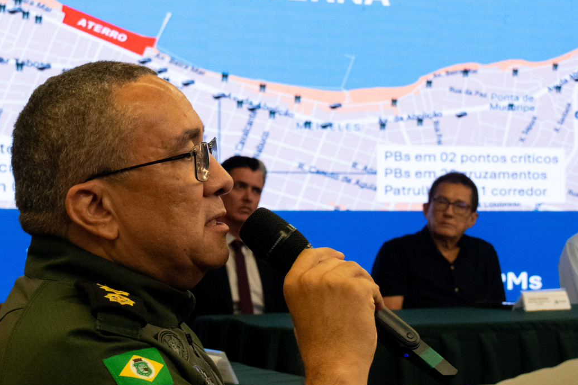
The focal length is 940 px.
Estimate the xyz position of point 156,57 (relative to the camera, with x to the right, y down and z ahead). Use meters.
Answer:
(-0.83, -0.85, 5.80)

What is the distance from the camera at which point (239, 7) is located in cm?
603

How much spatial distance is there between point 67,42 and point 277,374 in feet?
11.5

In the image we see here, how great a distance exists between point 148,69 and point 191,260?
0.84 feet

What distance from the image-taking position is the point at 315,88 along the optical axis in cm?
625

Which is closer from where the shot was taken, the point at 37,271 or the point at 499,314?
the point at 37,271

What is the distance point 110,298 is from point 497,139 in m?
5.98

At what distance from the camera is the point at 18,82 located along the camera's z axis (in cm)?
552

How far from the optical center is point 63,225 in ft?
3.68

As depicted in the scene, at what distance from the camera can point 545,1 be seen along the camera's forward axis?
22.5ft

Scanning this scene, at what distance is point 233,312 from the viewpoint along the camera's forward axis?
166 inches

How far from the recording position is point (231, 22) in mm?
6013

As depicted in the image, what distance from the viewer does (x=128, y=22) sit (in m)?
5.74

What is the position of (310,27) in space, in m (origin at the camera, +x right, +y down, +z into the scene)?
(0.14, -1.09, 6.22)

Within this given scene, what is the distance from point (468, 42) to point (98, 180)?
5.80 m

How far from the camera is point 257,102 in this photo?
608 cm

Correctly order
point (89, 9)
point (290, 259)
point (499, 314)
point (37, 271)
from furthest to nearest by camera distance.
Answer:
point (89, 9), point (499, 314), point (290, 259), point (37, 271)

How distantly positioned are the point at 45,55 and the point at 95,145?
469 cm

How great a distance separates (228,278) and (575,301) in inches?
76.8

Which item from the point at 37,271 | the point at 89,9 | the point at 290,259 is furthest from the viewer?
the point at 89,9

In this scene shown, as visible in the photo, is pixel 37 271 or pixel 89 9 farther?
pixel 89 9

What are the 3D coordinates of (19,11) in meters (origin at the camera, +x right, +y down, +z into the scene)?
(-1.61, -1.09, 5.50)

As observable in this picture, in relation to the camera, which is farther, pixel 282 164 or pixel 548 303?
pixel 282 164
